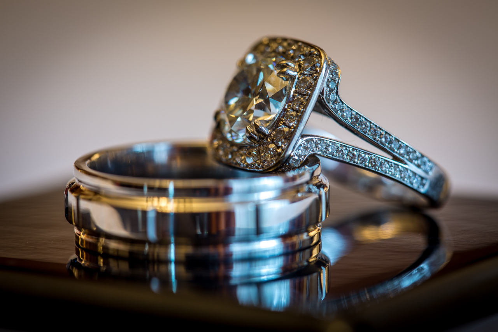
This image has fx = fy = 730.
How long is the polished metal band near (195,214)? Round it. Reply in plain English.
The estimate for the length of the polished metal band near (195,214) is 0.02 meters.

How much distance separates the camera from the large center diamond near (253,97)? Round it. Reply in plain English.
Looking through the camera, the large center diamond near (253,97) is about 0.07 meters away.

